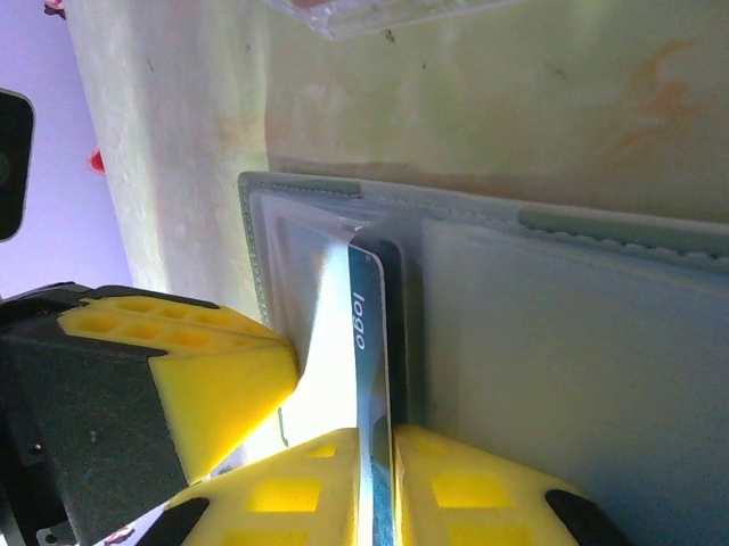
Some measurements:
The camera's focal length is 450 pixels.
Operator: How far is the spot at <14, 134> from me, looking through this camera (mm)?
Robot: That's 126 millimetres.
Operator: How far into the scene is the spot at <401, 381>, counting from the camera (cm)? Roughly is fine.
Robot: Depth: 9 centimetres.
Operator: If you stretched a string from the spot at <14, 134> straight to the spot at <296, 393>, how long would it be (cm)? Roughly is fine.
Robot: My estimate is 11 centimetres.
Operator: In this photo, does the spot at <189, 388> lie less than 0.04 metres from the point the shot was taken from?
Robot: No
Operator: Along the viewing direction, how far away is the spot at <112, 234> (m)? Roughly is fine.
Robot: Its depth is about 0.56 metres.
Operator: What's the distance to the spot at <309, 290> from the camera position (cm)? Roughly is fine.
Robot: Roughly 12 centimetres from the viewpoint.
